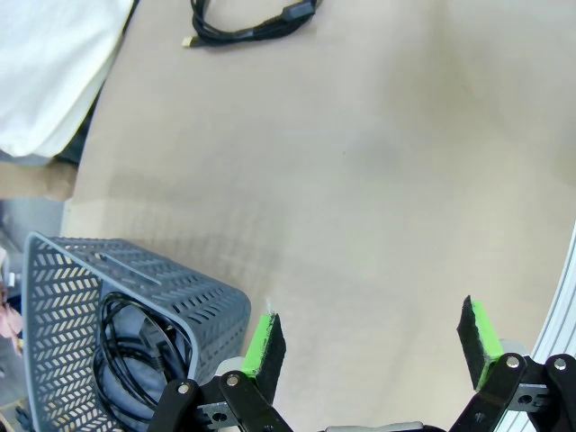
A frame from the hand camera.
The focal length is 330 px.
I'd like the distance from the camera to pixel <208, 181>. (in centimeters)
33.6 centimeters.

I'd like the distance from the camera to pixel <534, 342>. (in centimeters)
25.1 centimeters.

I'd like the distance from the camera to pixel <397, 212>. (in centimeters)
28.9 centimeters.

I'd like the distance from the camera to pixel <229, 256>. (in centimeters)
33.0 centimeters.

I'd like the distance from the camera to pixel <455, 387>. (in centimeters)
27.1 centimeters.

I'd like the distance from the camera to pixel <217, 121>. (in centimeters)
33.3 centimeters.

